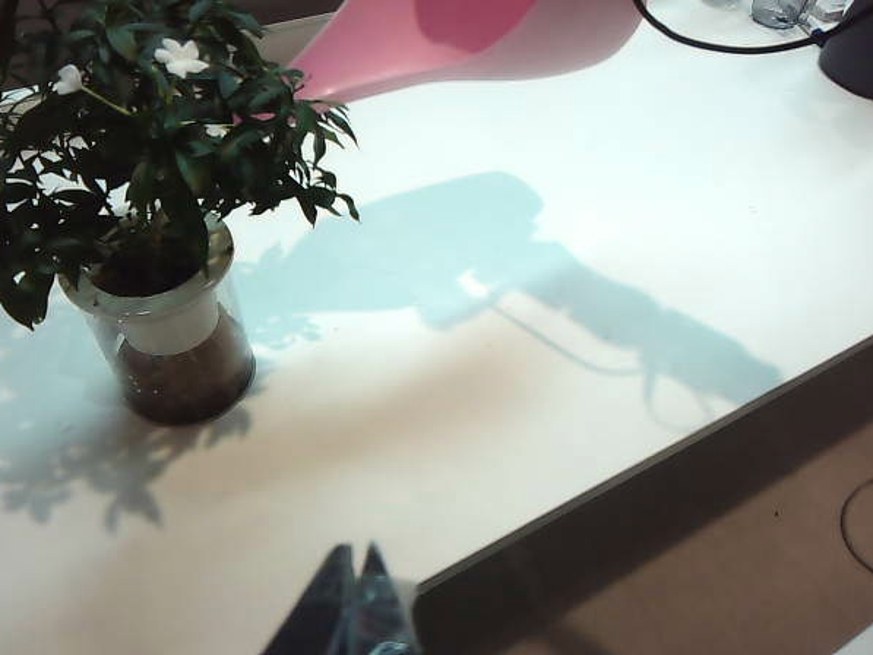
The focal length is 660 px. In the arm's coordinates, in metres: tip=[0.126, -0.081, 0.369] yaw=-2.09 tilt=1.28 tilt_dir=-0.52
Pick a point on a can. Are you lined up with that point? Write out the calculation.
Can: at (455, 18)
Going straight down, the gripper lands: below the picture
Gap right in the picture ≈ 0.027 m
Gap up in the picture ≈ 0.415 m
Picture right, in the arm's axes = (cos(yaw), sin(yaw)) = (cos(-2.09), sin(-2.09)) = (-0.496, -0.868)
Picture up, in the arm's axes = (-sin(yaw), cos(yaw)) = (0.868, -0.496)
Move = gap right · picture right + gap up · picture up = 0.027 · (-0.496, -0.868) + 0.415 · (0.868, -0.496) = (0.347, -0.229) m
Goal = tip + move = (0.126, -0.081) + (0.347, -0.229) = (0.473, -0.310) m
Distance to move = √(0.347² + (-0.229)²) = 0.416 m
Lined up (within 0.02 m)? 0.416 ≥ 0.02, so no
